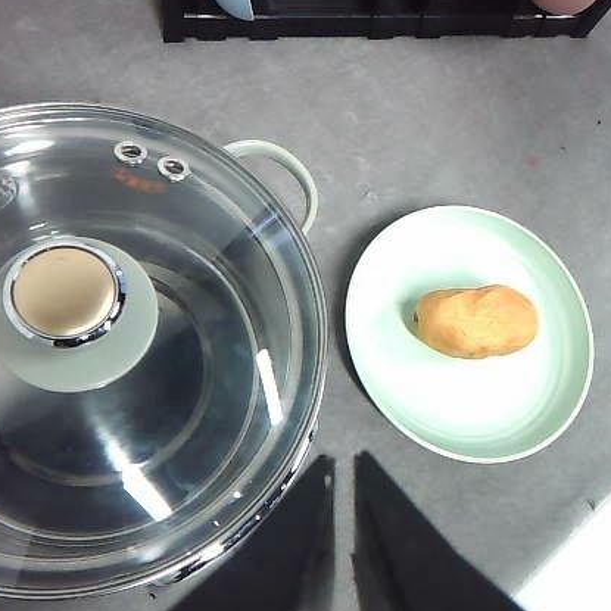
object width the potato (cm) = 5.0
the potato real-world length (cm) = 8.7
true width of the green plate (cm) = 19.7
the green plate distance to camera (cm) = 51.7
